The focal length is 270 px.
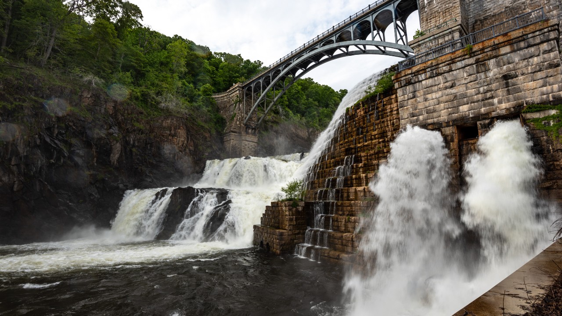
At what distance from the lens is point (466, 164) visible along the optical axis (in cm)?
854

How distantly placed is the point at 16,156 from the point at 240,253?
15.5 meters

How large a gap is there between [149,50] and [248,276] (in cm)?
3841

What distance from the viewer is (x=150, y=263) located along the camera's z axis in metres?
9.76

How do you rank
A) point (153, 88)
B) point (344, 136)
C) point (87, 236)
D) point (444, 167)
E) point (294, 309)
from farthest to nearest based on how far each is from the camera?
point (153, 88) > point (87, 236) > point (344, 136) > point (444, 167) > point (294, 309)

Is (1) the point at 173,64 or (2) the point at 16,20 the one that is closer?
(2) the point at 16,20

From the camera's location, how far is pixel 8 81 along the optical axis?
56.3 ft

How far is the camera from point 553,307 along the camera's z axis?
256cm

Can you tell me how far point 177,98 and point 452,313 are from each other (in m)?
30.1

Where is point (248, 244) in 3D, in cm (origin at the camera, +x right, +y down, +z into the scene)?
(-164, 435, 1338)

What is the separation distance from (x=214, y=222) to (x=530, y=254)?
13.1 m

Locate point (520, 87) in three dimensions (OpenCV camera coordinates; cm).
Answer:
(730, -214, 812)

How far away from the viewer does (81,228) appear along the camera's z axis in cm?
1848

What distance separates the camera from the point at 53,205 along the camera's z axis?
57.8 ft

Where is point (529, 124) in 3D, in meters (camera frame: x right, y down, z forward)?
(7.20, -0.96, 7.73)

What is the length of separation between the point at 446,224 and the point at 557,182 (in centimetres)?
288

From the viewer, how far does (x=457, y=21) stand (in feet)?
43.1

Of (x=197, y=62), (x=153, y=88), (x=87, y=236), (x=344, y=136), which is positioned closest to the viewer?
(x=344, y=136)

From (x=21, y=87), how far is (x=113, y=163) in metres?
7.33

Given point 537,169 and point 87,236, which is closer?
point 537,169

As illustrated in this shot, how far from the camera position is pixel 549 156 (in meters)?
7.35

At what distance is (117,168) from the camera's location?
21.3 m

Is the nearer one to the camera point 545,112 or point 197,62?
point 545,112
